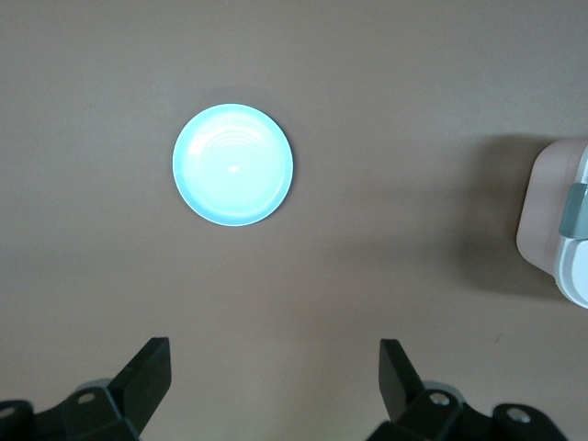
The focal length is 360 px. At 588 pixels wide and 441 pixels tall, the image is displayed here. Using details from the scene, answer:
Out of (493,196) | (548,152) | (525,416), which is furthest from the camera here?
(493,196)

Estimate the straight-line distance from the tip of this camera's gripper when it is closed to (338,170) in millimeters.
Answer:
430

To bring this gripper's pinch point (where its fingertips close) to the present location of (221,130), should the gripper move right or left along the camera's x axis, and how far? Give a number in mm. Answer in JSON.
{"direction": "left", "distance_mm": 105}

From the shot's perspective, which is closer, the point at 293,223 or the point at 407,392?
the point at 407,392

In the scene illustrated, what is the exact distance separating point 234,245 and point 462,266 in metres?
0.38

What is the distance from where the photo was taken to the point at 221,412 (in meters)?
0.65

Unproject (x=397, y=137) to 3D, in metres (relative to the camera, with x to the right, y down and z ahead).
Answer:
(0.155, -0.135, 0.550)

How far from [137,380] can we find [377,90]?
51.9cm

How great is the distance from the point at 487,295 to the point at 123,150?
64.1 cm

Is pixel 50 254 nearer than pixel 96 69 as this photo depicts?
No

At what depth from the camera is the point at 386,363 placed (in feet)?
0.45

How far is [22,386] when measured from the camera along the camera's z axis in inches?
25.40

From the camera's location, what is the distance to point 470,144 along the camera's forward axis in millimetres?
549

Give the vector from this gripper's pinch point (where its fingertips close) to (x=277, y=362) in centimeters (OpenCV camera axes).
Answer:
(-2.5, 18.0, 46.0)

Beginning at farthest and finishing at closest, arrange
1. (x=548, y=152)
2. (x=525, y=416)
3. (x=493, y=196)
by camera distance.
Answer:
(x=493, y=196) → (x=548, y=152) → (x=525, y=416)

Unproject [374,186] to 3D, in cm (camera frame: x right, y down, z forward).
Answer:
(12.3, -5.9, 56.4)

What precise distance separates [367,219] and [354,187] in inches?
2.16

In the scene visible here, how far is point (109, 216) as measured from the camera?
583 mm

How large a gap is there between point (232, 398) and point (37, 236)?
1.435 feet

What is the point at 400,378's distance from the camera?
118 millimetres

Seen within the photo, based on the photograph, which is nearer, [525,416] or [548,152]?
[525,416]

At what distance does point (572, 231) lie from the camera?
41.5 centimetres

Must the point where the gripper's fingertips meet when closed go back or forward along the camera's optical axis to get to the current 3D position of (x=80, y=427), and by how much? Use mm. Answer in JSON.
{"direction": "back", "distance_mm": 70}

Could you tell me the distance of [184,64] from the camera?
537mm

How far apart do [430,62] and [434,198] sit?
20.6cm

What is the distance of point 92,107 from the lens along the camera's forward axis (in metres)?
0.55

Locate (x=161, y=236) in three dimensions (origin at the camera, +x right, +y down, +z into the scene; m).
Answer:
(-0.224, 0.020, 0.587)
